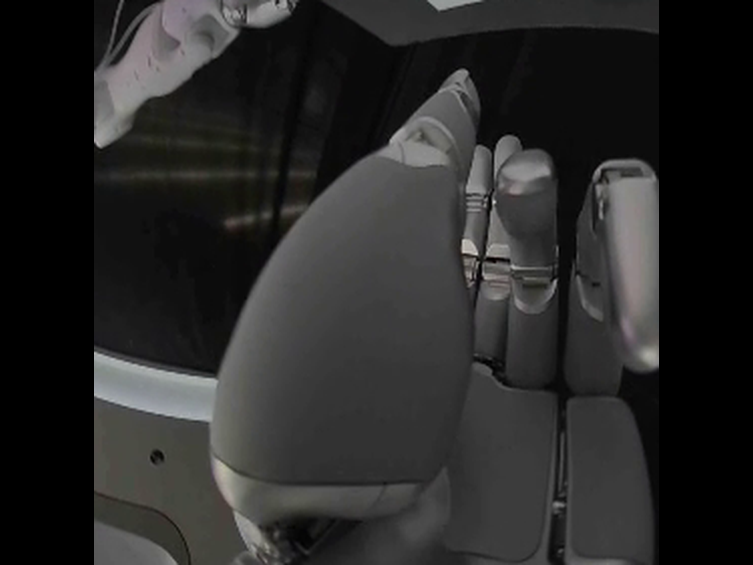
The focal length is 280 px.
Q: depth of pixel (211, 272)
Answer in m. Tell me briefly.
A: From the lens, pixel (211, 272) is about 1.116m away.
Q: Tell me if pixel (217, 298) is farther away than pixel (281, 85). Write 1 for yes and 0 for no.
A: 1
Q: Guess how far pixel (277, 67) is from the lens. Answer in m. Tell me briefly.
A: Looking through the camera, pixel (277, 67) is about 0.838m away.
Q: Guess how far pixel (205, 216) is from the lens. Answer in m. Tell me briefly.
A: The range from the camera to pixel (205, 216) is 1.000m.
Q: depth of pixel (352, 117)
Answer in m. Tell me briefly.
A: Pixel (352, 117) lies at roughly 1.034m from the camera.
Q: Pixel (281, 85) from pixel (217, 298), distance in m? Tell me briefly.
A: The segment joining pixel (281, 85) and pixel (217, 298) has a length of 0.810m.
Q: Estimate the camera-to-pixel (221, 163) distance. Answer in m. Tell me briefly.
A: Pixel (221, 163) appears at a camera distance of 0.932m.
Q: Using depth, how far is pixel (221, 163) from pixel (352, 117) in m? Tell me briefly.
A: In the real scene, pixel (221, 163) and pixel (352, 117) are separated by 0.551m, point to point.
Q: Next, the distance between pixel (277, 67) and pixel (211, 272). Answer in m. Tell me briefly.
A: From pixel (277, 67) to pixel (211, 272) it is 0.750m.
